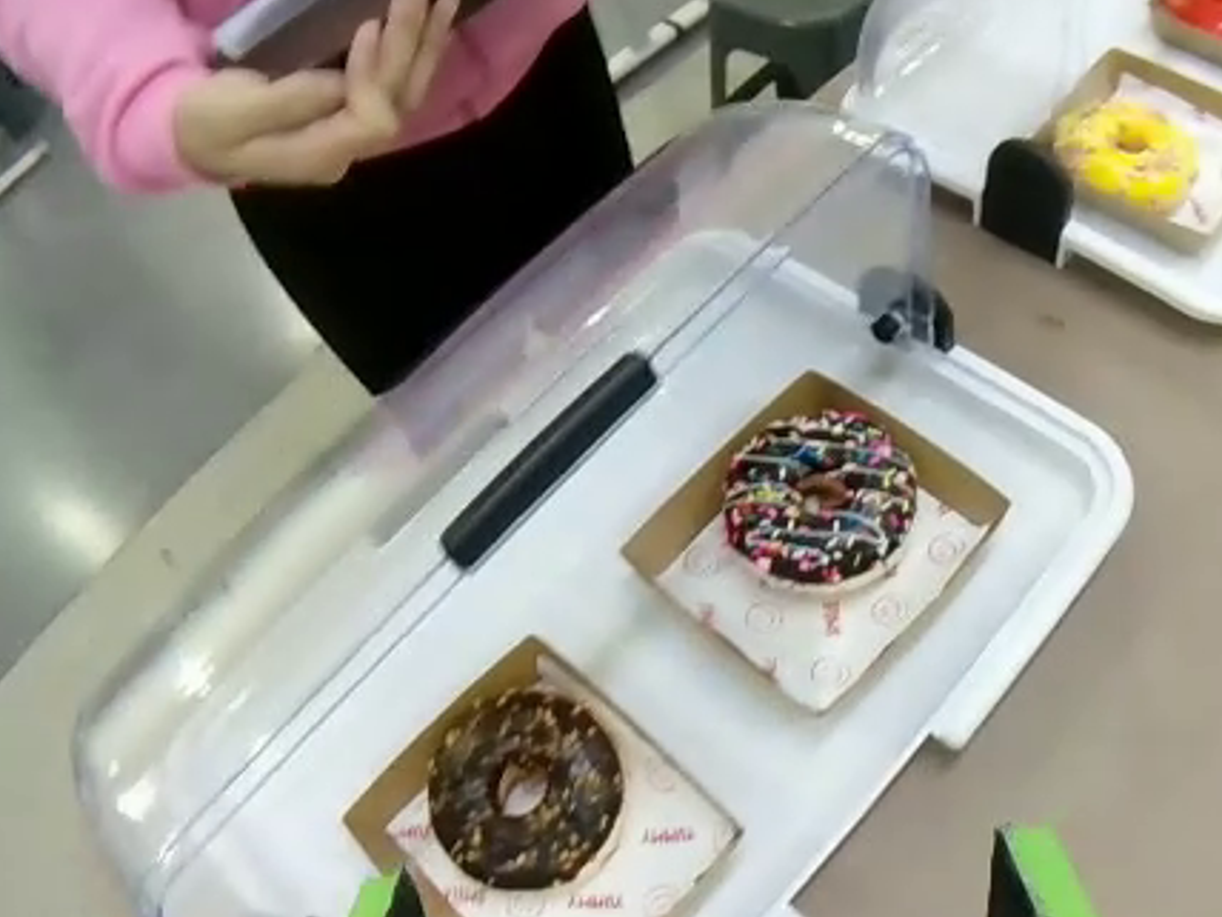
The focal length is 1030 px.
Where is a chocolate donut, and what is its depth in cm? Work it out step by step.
Location: (523, 744)
Edges: (525, 689), (525, 889)
Size in pixels = 889 − 689 = 200 px
Actual size ≈ 9.1 cm
Depth = focal length × actual size ÷ size in pixels = 1030 × 9.1 ÷ 200 = 46.9 cm
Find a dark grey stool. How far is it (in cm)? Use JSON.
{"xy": [789, 7], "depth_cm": 152.5}
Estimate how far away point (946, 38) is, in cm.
52.2
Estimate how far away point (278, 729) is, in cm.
31.6
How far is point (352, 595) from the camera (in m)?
0.33
